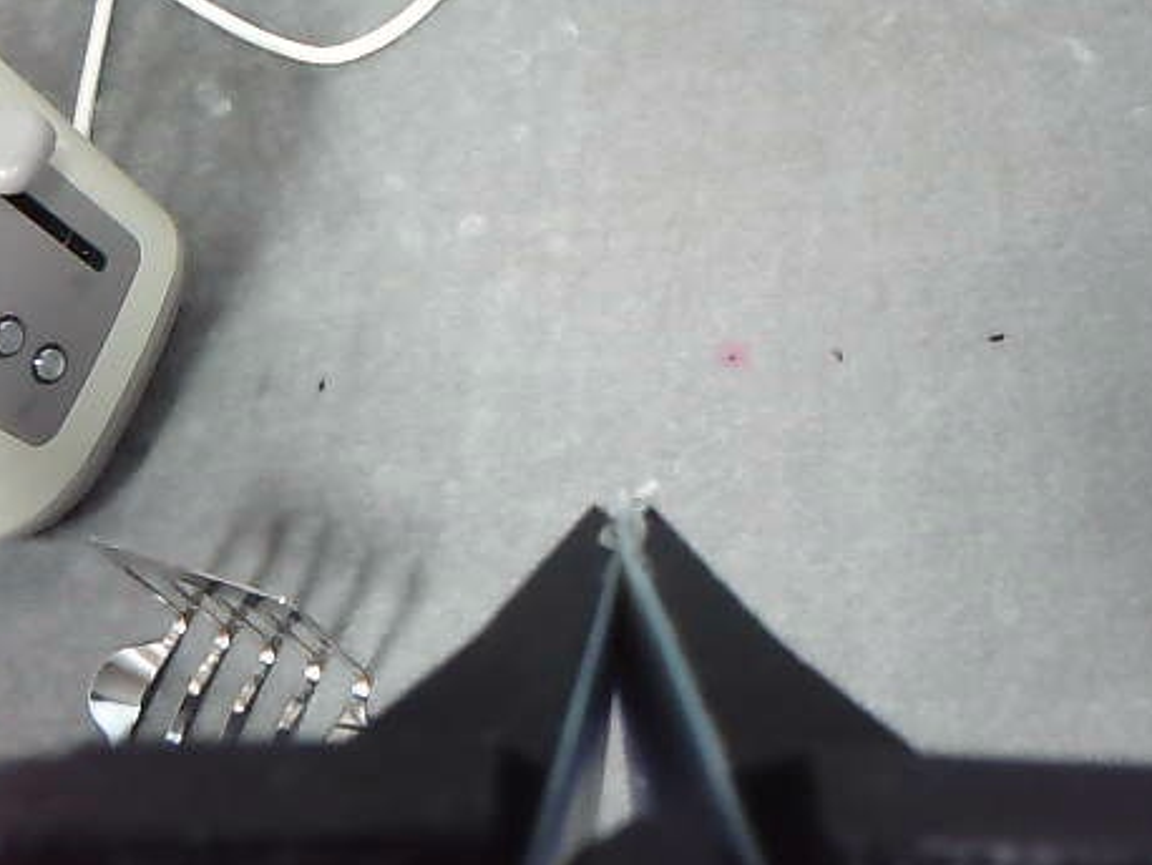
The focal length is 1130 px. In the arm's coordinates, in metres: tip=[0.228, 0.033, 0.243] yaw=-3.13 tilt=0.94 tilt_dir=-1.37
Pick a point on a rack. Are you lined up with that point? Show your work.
Rack: at (232, 655)
Where the gripper would land if it went straight down: (825, 810)
Gap right in the picture ≈ -0.196 m
Gap up in the picture ≈ 0.051 m
Picture right, in the arm's axes = (cos(yaw), sin(yaw)) = (cos(-3.13), sin(-3.13)) = (-1.000, -0.012)
Picture up, in the arm's axes = (-sin(yaw), cos(yaw)) = (0.012, -1.000)
Move = gap right * picture right + gap up * picture up = -0.196 * (-1.000, -0.012) + 0.051 * (0.012, -1.000) = (0.197, -0.049) m
Goal = tip + move = (0.228, 0.033) + (0.197, -0.049) = (0.425, -0.016) m
Distance to move = sqrt(0.197^2 + (-0.049)^2) = 0.203 m
Lined up (within 0.02 m)? 0.203 >= 0.02, so no
